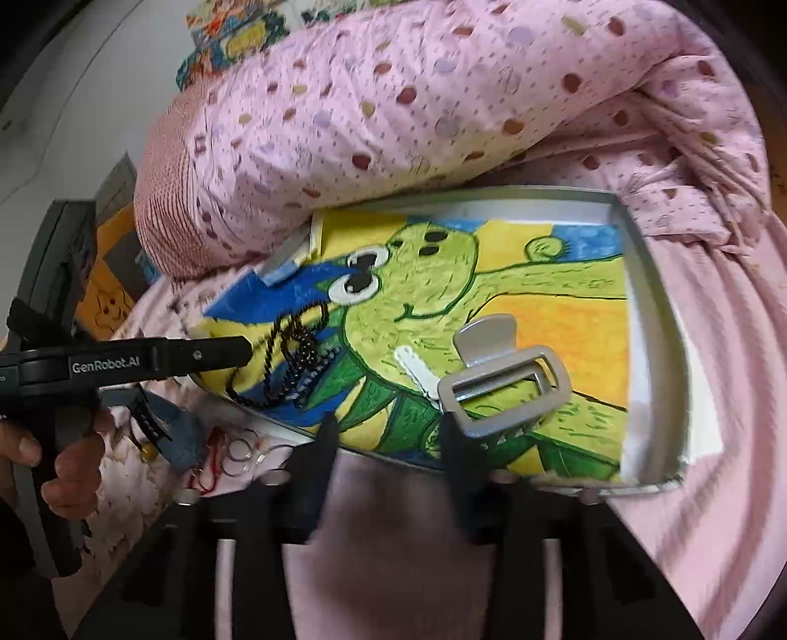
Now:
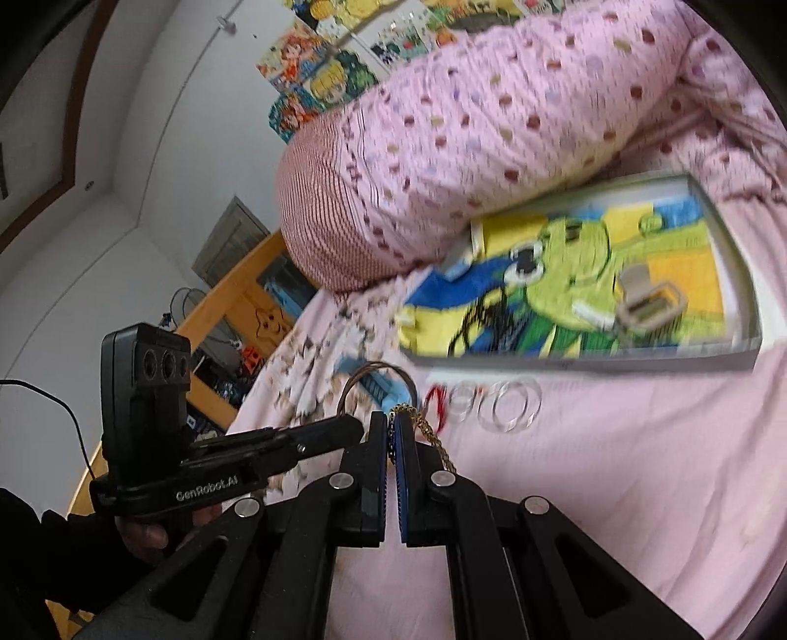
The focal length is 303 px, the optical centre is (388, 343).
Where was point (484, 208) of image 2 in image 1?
[324, 199]
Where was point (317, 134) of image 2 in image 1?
[191, 96]
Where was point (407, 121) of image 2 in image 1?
[270, 88]
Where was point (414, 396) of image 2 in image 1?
[199, 433]
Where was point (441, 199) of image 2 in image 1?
[272, 184]
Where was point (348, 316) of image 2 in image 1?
[177, 310]
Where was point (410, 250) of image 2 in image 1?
[238, 241]
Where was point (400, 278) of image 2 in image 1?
[232, 272]
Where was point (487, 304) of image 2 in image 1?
[304, 324]
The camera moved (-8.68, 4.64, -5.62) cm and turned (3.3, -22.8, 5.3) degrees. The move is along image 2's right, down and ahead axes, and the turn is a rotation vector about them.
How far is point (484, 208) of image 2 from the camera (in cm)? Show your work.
Same point in image 1: (324, 199)
Lens distortion: too large to triangulate
Estimated depth ~ 35.1 cm
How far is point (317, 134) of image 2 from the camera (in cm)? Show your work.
Same point in image 1: (191, 96)
Lens distortion: too large to triangulate
Estimated depth ~ 50.9 cm
